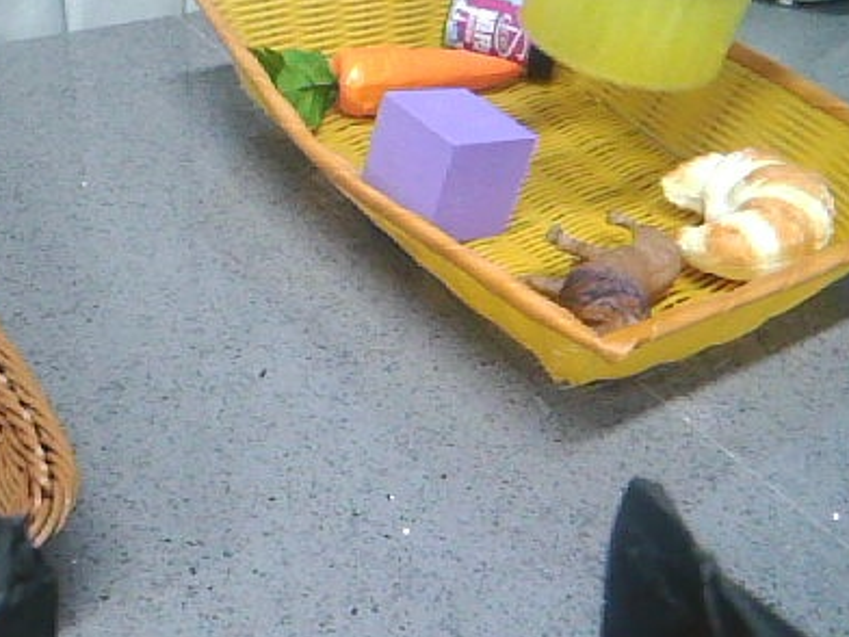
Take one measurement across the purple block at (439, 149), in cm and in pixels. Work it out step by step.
Actual size ≈ 8.4 cm
Endpoints: (380, 112), (516, 197)
Apparent size = √((516 - 380)² + (197 - 112)²) = 160 px
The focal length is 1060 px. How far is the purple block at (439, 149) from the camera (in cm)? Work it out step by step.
Depth = focal length × actual size / apparent size = 1060 × 8.4 / 160 = 55.6 cm
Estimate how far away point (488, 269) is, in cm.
44.6
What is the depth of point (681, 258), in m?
0.537
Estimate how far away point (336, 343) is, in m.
0.508
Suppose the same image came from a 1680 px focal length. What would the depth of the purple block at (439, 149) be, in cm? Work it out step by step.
Depth = focal length × actual size / apparent size = 1680 × 8.4 / 160 = 88.2 cm
